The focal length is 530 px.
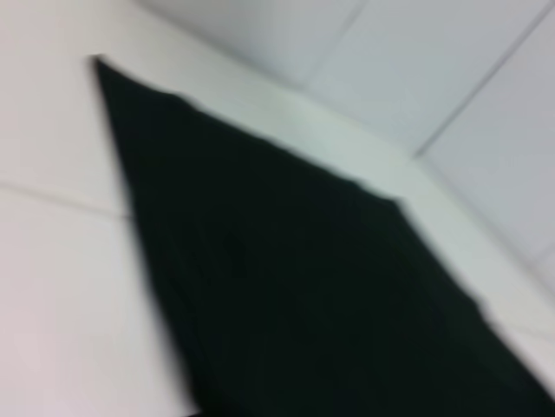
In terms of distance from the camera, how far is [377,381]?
417 millimetres

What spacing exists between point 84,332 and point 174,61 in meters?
0.508

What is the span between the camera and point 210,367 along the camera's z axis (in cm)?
31.9

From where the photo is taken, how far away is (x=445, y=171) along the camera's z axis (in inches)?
47.95

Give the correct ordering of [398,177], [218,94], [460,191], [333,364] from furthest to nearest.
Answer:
[460,191]
[398,177]
[218,94]
[333,364]

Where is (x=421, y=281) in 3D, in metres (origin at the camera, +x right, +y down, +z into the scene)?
(0.181, 0.083, 0.642)

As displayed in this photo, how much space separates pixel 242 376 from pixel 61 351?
0.112m

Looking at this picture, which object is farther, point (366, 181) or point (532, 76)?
point (532, 76)

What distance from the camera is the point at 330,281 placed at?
50.1 cm

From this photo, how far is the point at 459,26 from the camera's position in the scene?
107.0cm

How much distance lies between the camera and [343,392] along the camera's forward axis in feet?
1.243

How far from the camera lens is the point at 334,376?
387mm

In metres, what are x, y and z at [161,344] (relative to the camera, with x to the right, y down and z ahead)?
(-0.064, 0.078, 0.311)

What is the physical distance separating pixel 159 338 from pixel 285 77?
77.1cm

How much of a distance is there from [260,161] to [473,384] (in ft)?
1.069

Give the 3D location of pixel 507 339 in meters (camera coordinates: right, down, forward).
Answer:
(0.295, 0.159, 0.666)

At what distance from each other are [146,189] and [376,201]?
1.438 feet

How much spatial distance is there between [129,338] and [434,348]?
33.4cm

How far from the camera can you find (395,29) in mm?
1023

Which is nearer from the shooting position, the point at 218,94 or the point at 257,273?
the point at 257,273

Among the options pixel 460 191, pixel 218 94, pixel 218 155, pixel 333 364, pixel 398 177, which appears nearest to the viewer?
pixel 333 364

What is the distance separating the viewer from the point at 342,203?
68.6cm

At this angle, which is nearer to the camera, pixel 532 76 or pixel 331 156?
pixel 331 156
